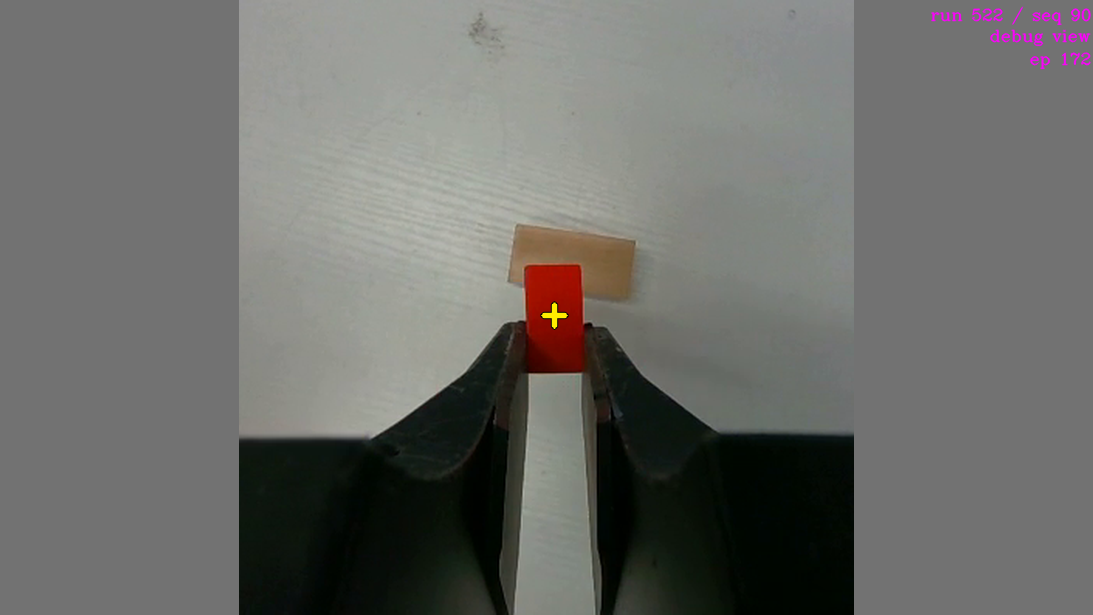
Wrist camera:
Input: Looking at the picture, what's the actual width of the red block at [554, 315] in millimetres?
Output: 13 mm
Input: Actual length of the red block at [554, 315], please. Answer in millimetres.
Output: 24 mm
